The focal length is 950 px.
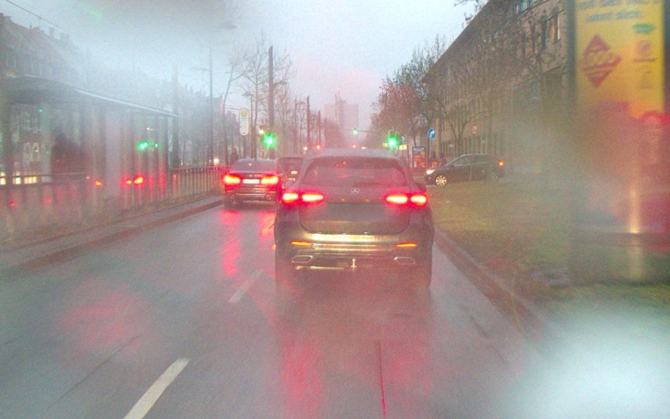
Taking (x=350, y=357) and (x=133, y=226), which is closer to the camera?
(x=350, y=357)

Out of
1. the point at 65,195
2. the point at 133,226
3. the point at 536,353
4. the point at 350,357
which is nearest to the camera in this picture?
the point at 536,353

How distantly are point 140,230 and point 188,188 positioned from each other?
991cm

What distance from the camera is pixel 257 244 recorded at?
1028 centimetres

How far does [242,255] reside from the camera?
33.5ft

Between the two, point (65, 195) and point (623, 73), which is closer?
point (623, 73)

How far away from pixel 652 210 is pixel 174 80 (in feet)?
72.4

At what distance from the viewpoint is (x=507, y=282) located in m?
10.9

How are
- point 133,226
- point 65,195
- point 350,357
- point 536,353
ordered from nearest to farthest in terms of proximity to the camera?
1. point 536,353
2. point 350,357
3. point 65,195
4. point 133,226

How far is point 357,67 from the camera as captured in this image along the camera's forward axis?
10238mm

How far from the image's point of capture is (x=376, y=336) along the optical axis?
10.3 metres

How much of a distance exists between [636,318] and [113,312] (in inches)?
196

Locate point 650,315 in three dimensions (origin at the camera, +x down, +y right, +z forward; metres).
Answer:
(0.87, 2.72, 8.14)

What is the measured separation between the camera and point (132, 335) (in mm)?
8285

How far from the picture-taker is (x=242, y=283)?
1022 centimetres

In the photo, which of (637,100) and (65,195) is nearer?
(637,100)

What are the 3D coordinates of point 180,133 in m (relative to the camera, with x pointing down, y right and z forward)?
(-2.32, -4.92, 30.55)

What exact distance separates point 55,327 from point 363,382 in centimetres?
329

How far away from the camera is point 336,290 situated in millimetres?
10319

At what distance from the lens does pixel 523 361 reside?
24.3 ft

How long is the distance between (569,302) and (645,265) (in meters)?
1.87

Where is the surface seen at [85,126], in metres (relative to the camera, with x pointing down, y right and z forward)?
(-1.52, -4.78, 18.39)

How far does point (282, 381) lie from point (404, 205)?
2.22 metres
